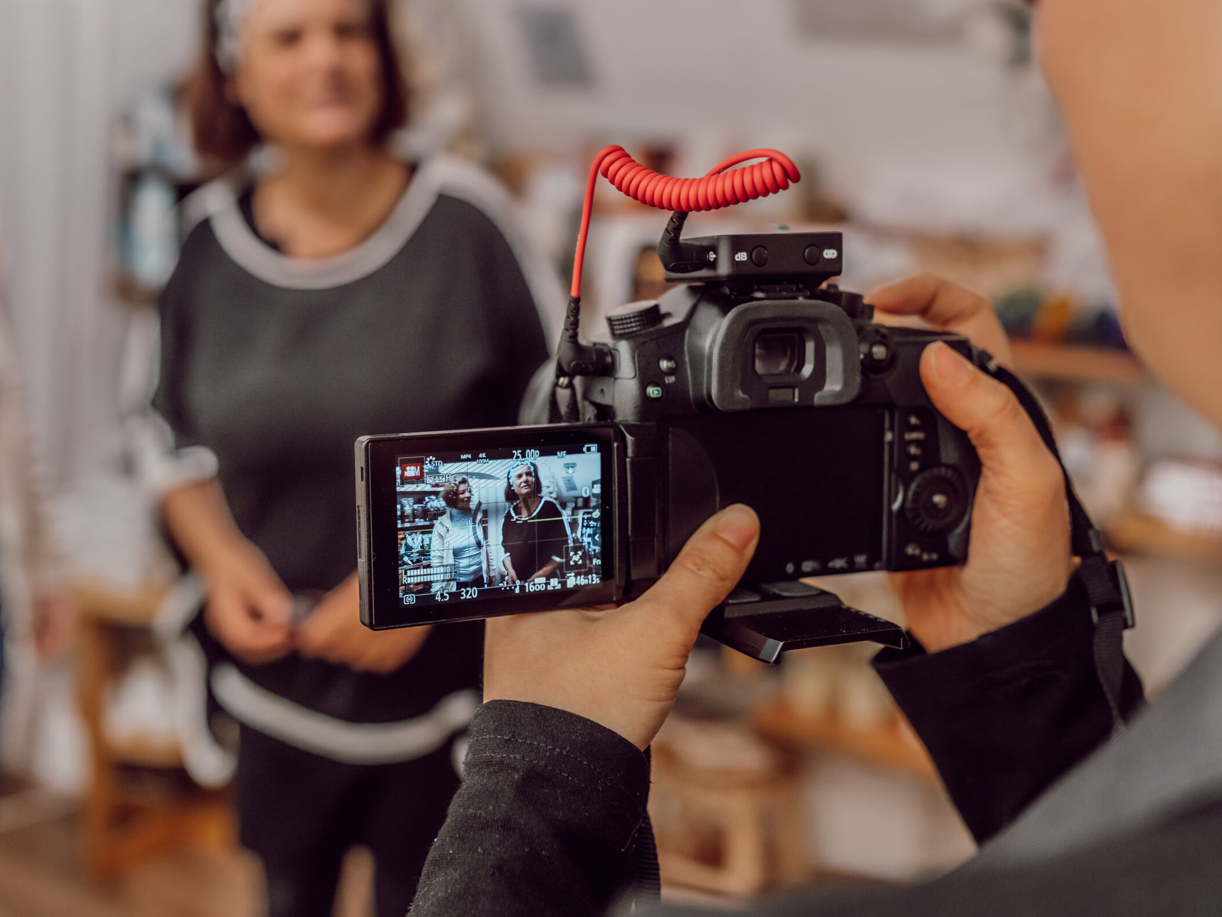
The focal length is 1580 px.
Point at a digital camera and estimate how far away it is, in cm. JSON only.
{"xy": [684, 458], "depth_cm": 53.3}
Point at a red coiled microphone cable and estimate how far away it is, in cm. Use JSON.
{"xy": [670, 200], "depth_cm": 47.2}
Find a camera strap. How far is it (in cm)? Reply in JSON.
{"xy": [1089, 559], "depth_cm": 57.3}
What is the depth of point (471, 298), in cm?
73.6
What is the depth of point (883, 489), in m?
0.56
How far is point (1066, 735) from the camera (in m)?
0.56
